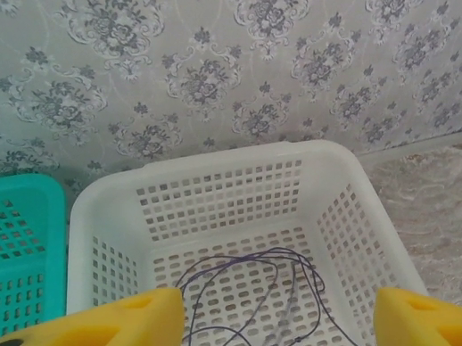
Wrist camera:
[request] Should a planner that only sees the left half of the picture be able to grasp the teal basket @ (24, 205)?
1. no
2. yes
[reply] 2. yes
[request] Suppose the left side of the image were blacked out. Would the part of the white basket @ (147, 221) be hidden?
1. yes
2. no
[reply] 1. yes
